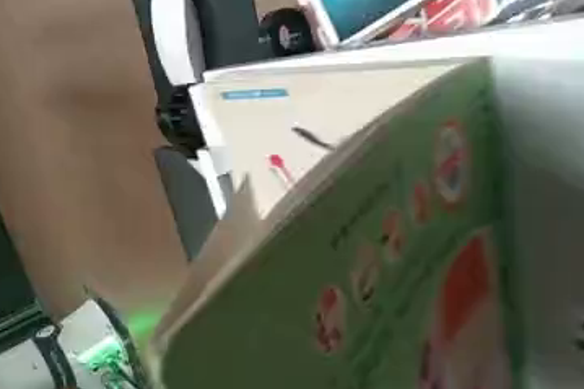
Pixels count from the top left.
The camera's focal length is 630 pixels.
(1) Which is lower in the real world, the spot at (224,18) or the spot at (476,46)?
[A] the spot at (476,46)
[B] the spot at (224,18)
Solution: B
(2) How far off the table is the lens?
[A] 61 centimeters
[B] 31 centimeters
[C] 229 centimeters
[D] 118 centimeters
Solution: B
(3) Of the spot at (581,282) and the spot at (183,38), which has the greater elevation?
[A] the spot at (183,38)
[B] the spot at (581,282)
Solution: B
